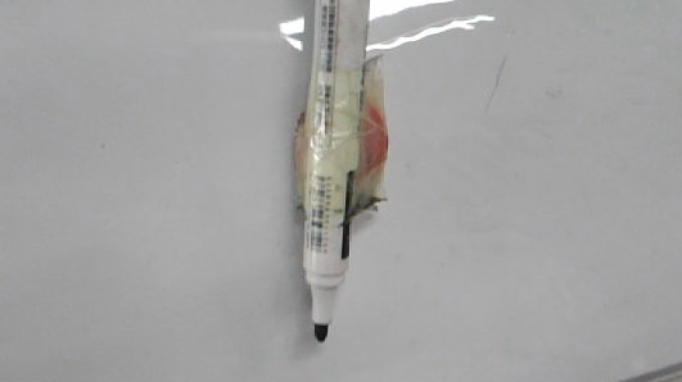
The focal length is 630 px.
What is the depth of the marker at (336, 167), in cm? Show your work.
Actual span ≈ 1.5 cm
Edge pixels: (305, 166), (355, 169)
Apparent span = √((355 − 305)² + (169 − 166)²) = 50 px
Distance from the camera = focal length × actual span / apparent span = 630 × 1.5 / 50 = 18.9 cm
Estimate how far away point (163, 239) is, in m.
0.211
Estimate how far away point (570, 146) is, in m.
0.219
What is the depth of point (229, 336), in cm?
22.5
